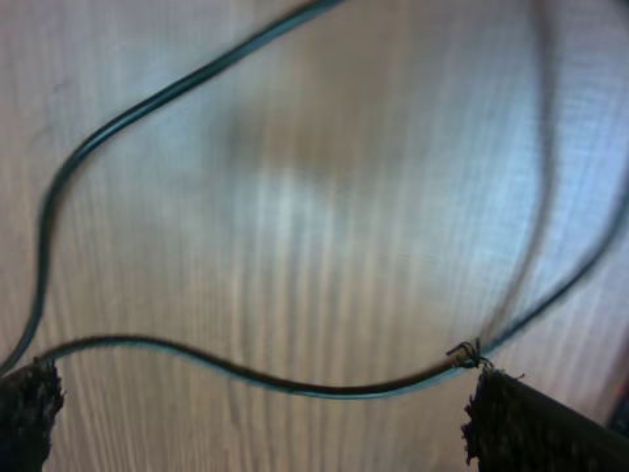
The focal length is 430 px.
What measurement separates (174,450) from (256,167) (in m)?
0.18

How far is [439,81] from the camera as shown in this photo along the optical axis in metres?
0.17

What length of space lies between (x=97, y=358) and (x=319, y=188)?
0.15 metres

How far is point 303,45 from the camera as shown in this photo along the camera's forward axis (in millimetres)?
164

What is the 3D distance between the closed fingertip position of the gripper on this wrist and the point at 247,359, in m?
0.13

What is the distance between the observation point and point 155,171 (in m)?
0.18

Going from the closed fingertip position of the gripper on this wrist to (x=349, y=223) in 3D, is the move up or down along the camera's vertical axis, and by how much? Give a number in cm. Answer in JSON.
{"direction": "up", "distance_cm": 4.0}

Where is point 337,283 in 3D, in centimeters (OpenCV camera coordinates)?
(1.0, 2.3, 20.5)

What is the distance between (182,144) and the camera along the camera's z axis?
176 millimetres

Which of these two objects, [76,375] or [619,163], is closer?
[619,163]

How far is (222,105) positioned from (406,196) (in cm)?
8.8

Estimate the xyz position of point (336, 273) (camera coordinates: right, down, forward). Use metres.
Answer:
(0.010, 0.018, 0.203)

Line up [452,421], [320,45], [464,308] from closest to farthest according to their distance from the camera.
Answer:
[320,45]
[464,308]
[452,421]

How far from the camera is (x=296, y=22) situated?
16.1cm

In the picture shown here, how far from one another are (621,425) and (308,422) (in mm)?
162

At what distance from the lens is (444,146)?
0.18 meters

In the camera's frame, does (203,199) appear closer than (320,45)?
No

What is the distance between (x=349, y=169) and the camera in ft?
0.60

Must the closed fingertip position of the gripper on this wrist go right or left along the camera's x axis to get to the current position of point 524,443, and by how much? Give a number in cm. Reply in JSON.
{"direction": "right", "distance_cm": 4.9}

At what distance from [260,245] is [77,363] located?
0.409 ft

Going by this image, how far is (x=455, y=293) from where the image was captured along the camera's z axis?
21.0cm

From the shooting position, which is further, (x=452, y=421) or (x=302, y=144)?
(x=452, y=421)

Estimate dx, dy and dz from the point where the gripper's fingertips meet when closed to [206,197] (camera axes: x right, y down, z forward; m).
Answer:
(-0.038, -0.052, 0.091)

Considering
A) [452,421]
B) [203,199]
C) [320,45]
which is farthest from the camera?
[452,421]

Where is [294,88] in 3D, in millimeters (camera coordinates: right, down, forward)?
(-8, -59, 170)

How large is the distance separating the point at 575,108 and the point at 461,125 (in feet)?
0.14

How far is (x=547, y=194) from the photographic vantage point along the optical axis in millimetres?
192
